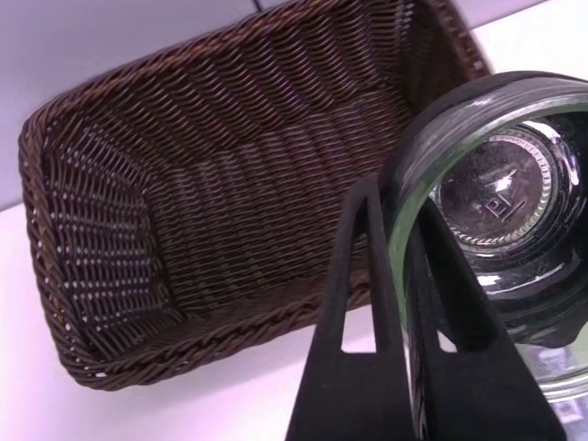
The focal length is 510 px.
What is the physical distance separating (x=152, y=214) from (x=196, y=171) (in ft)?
0.16

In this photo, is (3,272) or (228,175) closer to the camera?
(228,175)

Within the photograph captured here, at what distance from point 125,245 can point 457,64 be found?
0.27 metres

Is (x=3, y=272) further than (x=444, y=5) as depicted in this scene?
Yes

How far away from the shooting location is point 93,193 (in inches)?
14.98

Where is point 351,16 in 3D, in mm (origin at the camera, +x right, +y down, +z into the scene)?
(40, -139, 339)

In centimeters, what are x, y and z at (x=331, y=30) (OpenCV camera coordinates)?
(2.6, -13.1, 34.4)

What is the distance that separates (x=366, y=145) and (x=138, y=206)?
0.19m

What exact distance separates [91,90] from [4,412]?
267 millimetres

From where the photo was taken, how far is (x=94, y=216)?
0.37m

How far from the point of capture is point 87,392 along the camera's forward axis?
16.15 inches

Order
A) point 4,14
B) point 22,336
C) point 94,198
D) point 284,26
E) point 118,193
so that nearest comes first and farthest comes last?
point 4,14, point 284,26, point 94,198, point 118,193, point 22,336

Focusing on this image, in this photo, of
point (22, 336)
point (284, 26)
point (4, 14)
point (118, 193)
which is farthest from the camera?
point (22, 336)

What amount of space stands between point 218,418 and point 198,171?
192 mm

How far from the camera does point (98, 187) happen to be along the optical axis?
1.259 ft

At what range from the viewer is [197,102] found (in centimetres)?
37.3

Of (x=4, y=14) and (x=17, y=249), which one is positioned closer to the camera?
(x=4, y=14)

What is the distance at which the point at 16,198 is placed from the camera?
18.55 inches

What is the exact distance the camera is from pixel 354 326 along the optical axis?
368mm

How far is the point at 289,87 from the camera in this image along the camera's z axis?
382mm

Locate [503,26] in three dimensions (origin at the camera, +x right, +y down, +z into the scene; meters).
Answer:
(0.176, -0.163, 0.403)

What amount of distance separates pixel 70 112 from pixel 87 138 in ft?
0.08

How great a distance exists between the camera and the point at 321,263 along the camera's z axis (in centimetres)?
37.8
